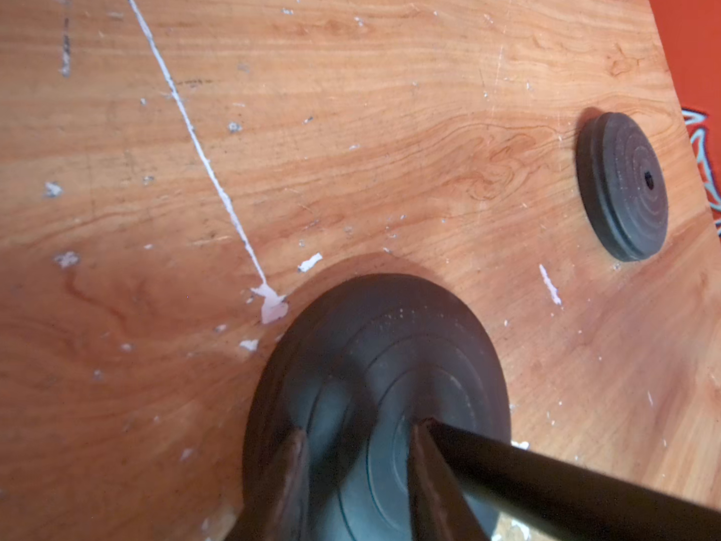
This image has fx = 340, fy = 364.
> Looking at this photo, would you say the spot at pixel column 661, row 439 is nearer to the camera than the spot at pixel column 171, row 83? Return a boolean.
False
> Looking at this photo, would you say the spot at pixel column 432, row 135 is nearer to the camera than the round black ribbed disc seen at column 377, row 377? Return a boolean.
False
> Looking at this photo, would you say the spot at pixel column 0, row 378 is nearer to the camera than the spot at pixel column 401, row 411? Return a boolean.
True
